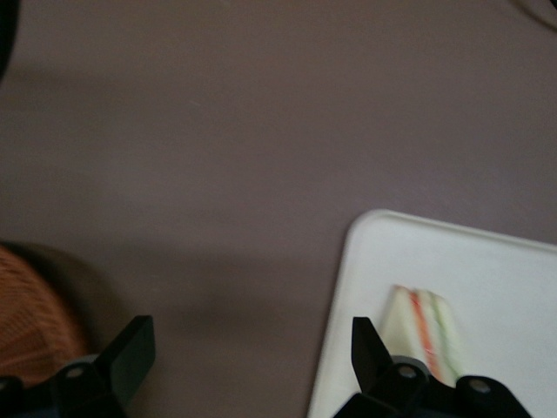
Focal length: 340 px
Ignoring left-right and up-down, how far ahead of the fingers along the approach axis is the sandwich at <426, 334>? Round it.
approximately 14 centimeters

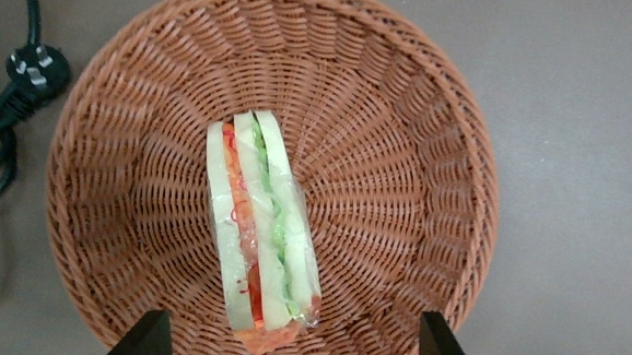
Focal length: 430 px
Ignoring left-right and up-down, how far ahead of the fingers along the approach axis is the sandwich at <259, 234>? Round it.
approximately 7 centimeters

